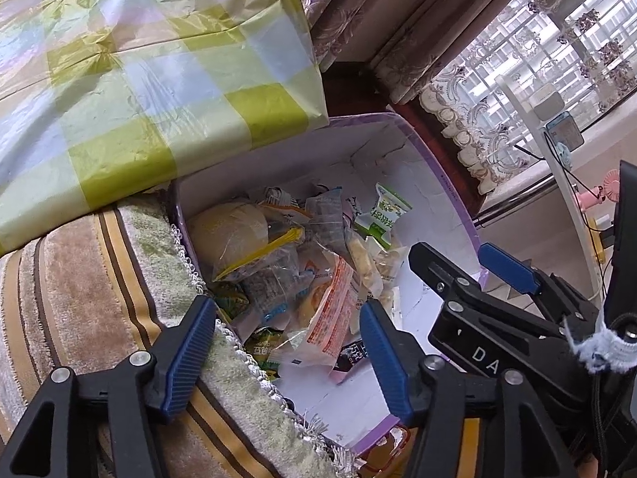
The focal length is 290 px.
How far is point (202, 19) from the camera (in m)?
0.21
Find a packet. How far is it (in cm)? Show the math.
Pixel: (376, 224)
Opposite edges: (371, 235), (396, 193)
Span in the image = sqrt((396 - 371)**2 + (235 - 193)**2) = 49 px
Actual span ~ 6.4 cm
Distance = focal length * actual span / span in the image = 290 * 6.4 / 49 = 37.9 cm
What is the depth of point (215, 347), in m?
0.10
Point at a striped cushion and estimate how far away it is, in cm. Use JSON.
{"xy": [87, 294], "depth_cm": 8.5}
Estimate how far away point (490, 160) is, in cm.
127.2
